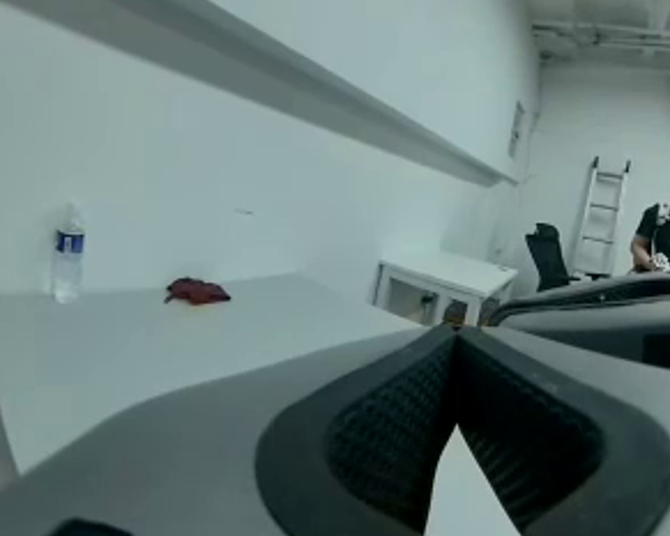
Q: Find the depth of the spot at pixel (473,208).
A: 8.4 ft.
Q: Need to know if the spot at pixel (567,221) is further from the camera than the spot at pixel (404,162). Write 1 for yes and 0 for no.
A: 1
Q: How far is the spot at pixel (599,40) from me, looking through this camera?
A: 6.9 ft.
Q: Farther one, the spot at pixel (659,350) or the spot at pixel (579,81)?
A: The spot at pixel (579,81).
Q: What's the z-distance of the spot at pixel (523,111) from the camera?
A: 8.9 ft.
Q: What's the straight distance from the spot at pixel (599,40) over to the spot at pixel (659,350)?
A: 12.2 ft.
